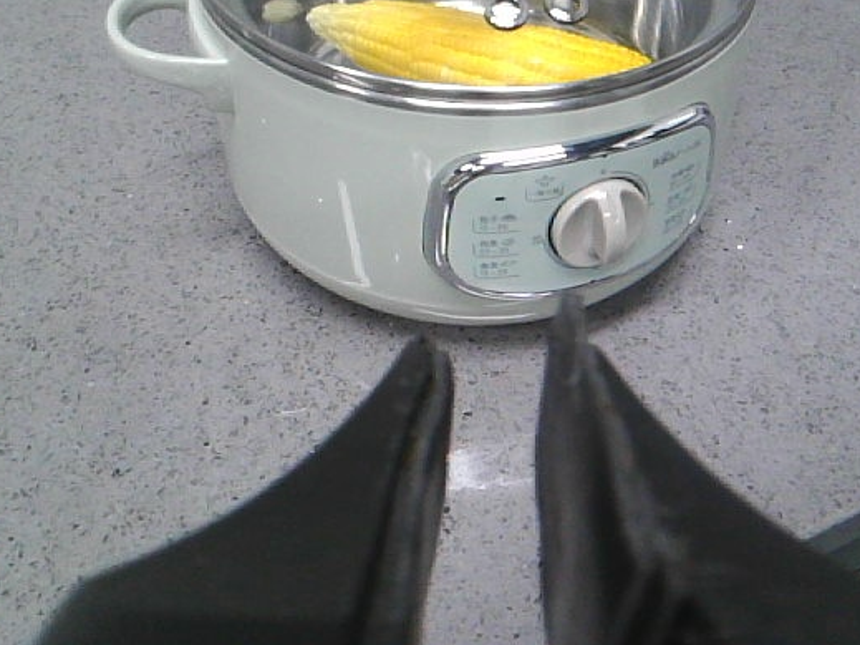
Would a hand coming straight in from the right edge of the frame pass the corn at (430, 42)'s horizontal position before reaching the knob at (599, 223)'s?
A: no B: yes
A
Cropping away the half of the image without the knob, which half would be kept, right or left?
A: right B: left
A
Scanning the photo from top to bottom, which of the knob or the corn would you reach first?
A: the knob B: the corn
B
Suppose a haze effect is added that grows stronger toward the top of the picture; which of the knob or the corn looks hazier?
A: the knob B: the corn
B
